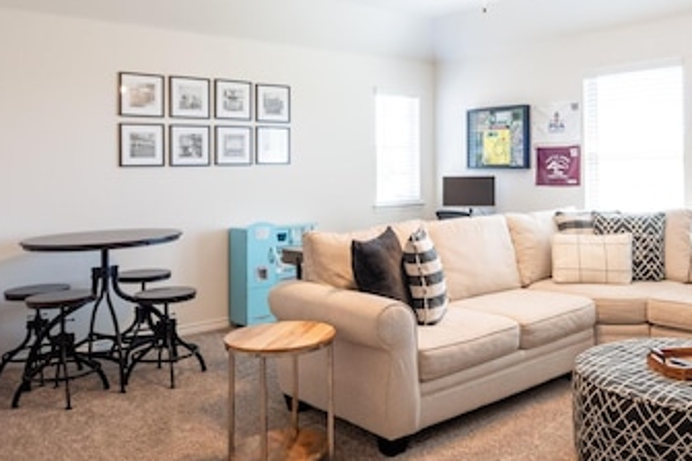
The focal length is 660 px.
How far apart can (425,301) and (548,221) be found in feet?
5.86

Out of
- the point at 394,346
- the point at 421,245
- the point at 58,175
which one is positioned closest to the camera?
the point at 394,346

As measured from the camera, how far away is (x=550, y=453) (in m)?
2.83

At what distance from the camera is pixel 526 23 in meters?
5.89

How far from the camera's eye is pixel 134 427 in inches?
138

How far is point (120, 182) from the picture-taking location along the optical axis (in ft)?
17.0

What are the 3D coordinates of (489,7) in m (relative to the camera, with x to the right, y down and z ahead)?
(1.34, -2.06, 6.07)

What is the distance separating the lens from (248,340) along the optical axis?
8.95 ft

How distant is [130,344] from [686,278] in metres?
3.70

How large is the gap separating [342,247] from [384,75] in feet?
11.8

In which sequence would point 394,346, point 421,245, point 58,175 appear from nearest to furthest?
point 394,346 < point 421,245 < point 58,175

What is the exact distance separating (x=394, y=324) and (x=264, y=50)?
3693 millimetres

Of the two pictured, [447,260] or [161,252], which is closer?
[447,260]

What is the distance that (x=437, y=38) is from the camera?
6787mm

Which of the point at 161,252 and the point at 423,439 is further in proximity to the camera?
the point at 161,252

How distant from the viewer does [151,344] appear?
4638mm

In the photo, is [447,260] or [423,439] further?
[447,260]

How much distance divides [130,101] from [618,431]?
422 cm

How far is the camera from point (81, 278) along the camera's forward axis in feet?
16.6

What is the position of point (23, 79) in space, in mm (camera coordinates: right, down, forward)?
(-2110, -998, 4795)

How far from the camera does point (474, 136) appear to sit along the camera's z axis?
21.6 ft

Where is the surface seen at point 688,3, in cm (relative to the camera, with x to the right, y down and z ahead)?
(257, -170, 472)

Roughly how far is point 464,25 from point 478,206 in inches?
69.7
